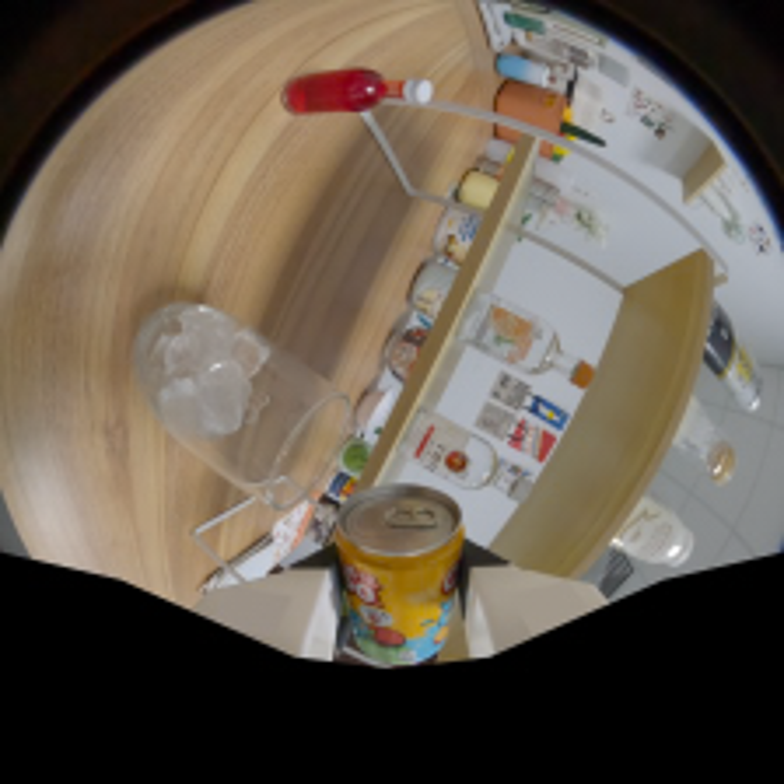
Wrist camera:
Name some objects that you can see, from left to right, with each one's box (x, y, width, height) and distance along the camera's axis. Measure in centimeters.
glass with ice: [133, 304, 221, 207], 10.7 cm
wooden shelf: [360, 136, 354, 442], 19.8 cm
clear glass liquor bottle: [399, 410, 98, 80], 19.3 cm
clear glass liquor bottle: [458, 294, 137, 94], 17.5 cm
yellow jar: [458, 172, 42, 38], 49.8 cm

